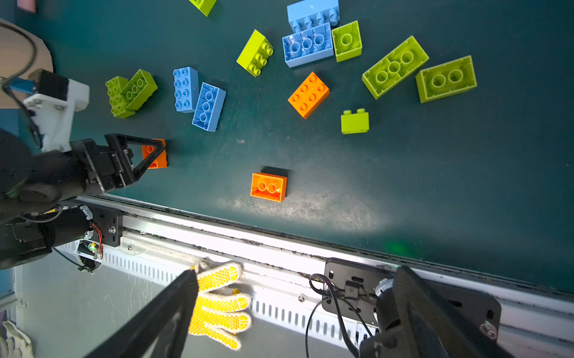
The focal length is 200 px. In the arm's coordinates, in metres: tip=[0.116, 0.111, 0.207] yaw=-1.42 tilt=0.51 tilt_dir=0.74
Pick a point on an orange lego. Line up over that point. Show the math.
Orange lego: at (311, 92)
Spot straight below the gripper: (327, 197)
Error right in the picture ≈ -0.019 m
Error up in the picture ≈ 0.133 m
Picture right, in the arm's axes = (cos(yaw), sin(yaw)) = (cos(-1.42), sin(-1.42)) = (0.150, -0.989)
Picture up, in the arm's axes = (-sin(yaw), cos(yaw)) = (0.989, 0.150)
Move = error right * picture right + error up * picture up = -0.019 * (0.150, -0.989) + 0.133 * (0.989, 0.150) = (0.129, 0.039) m
Goal = tip + move = (0.116, 0.111) + (0.129, 0.039) = (0.245, 0.150) m
Length of the move = sqrt(0.129^2 + 0.039^2) = 0.135 m
Lined up to begin with (within 0.02 m)? 0.135 >= 0.02, so no
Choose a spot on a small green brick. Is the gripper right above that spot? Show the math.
Small green brick: at (445, 80)
Spot straight below the gripper: (327, 197)
Error right in the picture ≈ 0.128 m
Error up in the picture ≈ 0.132 m
Picture right, in the arm's axes = (cos(yaw), sin(yaw)) = (cos(-1.42), sin(-1.42)) = (0.150, -0.989)
Picture up, in the arm's axes = (-sin(yaw), cos(yaw)) = (0.989, 0.150)
Move = error right * picture right + error up * picture up = 0.128 * (0.150, -0.989) + 0.132 * (0.989, 0.150) = (0.150, -0.107) m
Goal = tip + move = (0.116, 0.111) + (0.150, -0.107) = (0.266, 0.004) m
Length of the move = sqrt(0.150^2 + (-0.107)^2) = 0.184 m
Lined up (within 0.02 m)? 0.184 >= 0.02, so no
